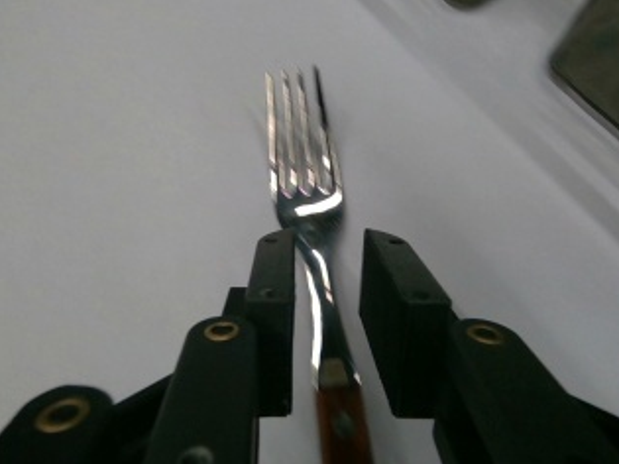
Less than 0.04 m from the camera: is that where the spot at (458, 370) is? Reply YES or NO. NO
Estimate depth: the spot at (8, 103). Measure in m. Number only. 0.172
Checking: how far is the spot at (393, 307) from my camera right now? Measure in m. Number only. 0.078
How far from the camera would you say the spot at (513, 254) is? Measure in m. Number only. 0.142
Please report the distance between the lens and the spot at (122, 413). Measure in m. Number only. 0.059
distance the spot at (454, 67) and the spot at (122, 413)
Measure in m. Number only. 0.169
Quick one: depth of the spot at (454, 67)? Measure in m. Number only. 0.173
